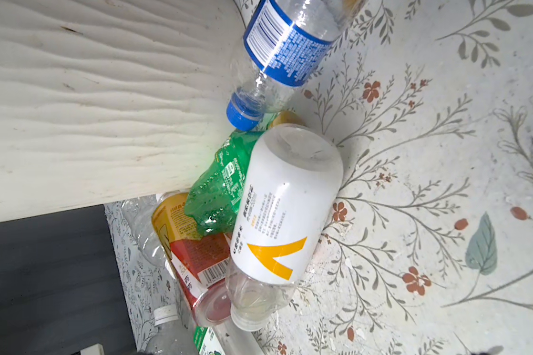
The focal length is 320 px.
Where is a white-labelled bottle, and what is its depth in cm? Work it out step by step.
Pixel: (283, 210)
Edge pixels: (236, 219), (318, 239)
Apparent span = sqrt((318 - 236)^2 + (239 - 219)^2) = 84 px
Actual span: about 6.1 cm
Depth = focal length * actual span / apparent span = 320 * 6.1 / 84 = 23.2 cm
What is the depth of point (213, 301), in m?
0.311
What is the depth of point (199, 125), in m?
0.294
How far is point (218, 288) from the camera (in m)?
0.306
